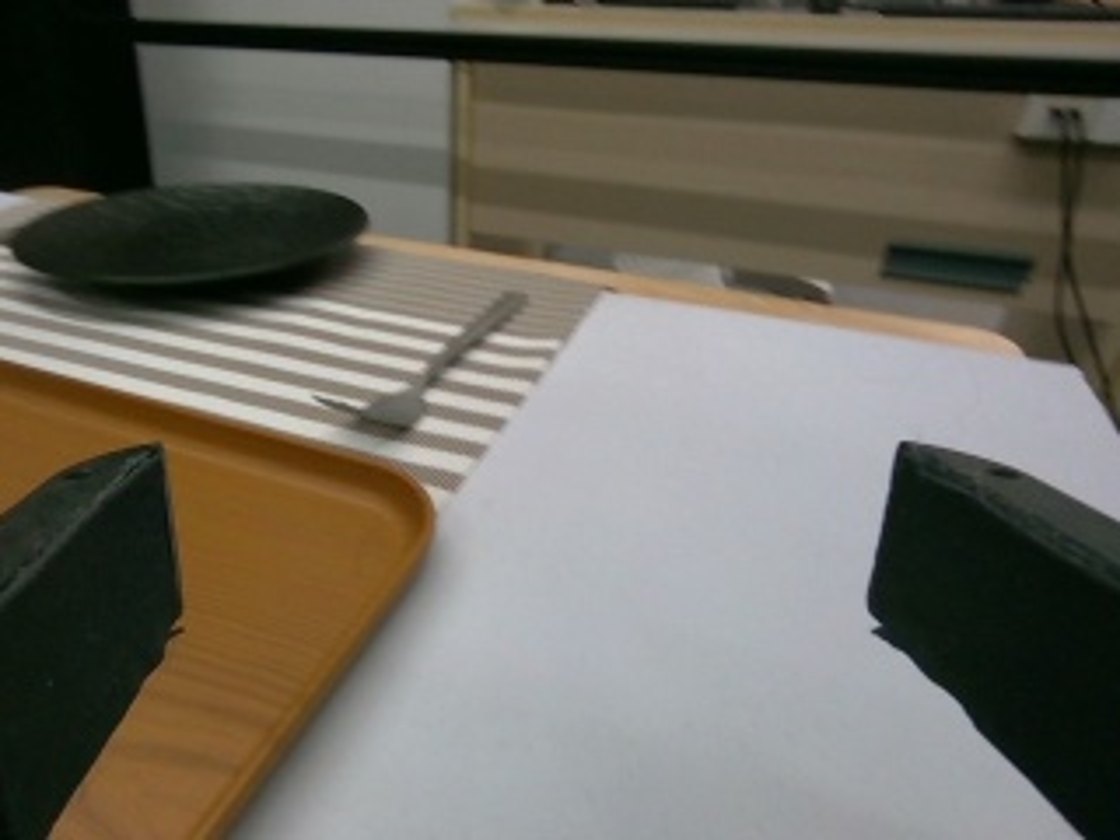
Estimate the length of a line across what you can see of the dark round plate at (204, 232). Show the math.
Actual size ≈ 20.1 cm
Edge pixels: (12, 244), (365, 226)
Apparent size = √((365 - 12)² + (244 - 226)²) = 353 px
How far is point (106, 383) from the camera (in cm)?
32.6
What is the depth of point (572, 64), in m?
1.081
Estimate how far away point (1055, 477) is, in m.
0.280
